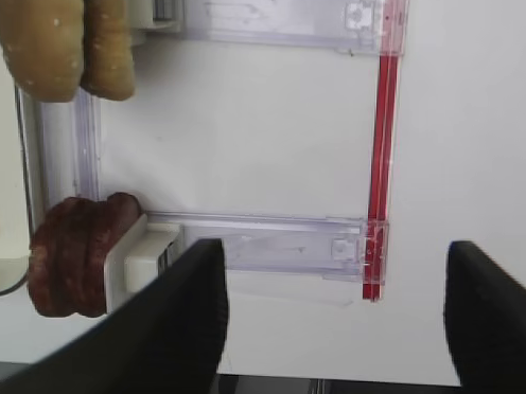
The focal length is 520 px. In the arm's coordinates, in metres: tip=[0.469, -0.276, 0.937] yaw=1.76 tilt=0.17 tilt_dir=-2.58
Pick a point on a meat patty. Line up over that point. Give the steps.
Meat patty: at (50, 299)
Going straight down, the gripper lands at: (352, 129)
Offset right in the picture: about -0.138 m
Offset up in the picture: about -0.070 m
Picture right, in the arm's axes = (cos(yaw), sin(yaw)) = (cos(1.76), sin(1.76)) = (-0.188, 0.982)
Picture up, in the arm's axes = (-sin(yaw), cos(yaw)) = (-0.982, -0.188)
Move = offset right * picture right + offset up * picture up = -0.138 * (-0.188, 0.982) + (-0.070) * (-0.982, -0.188) = (0.095, -0.122) m
Goal = tip + move = (0.469, -0.276) + (0.095, -0.122) = (0.564, -0.398) m
Length of the move = sqrt(0.095^2 + (-0.122)^2) = 0.155 m
Lined up before moving (within 0.02 m)? 0.155 >= 0.02, so no
